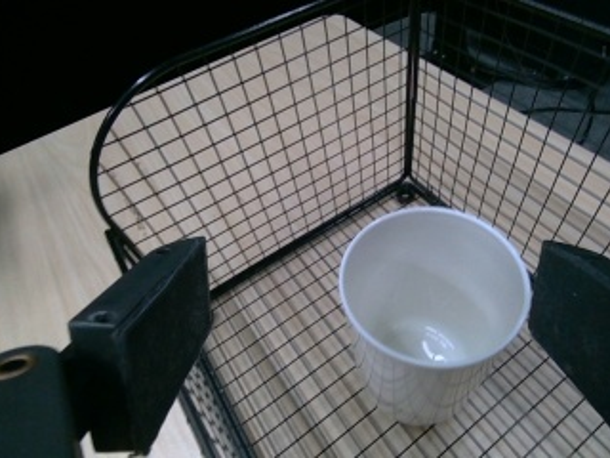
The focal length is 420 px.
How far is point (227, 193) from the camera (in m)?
0.360
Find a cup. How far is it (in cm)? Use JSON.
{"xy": [431, 306], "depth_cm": 23.6}
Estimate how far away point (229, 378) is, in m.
0.257
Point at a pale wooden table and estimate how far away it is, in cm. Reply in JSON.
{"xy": [12, 249], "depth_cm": 34.4}
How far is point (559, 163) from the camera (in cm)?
34.1
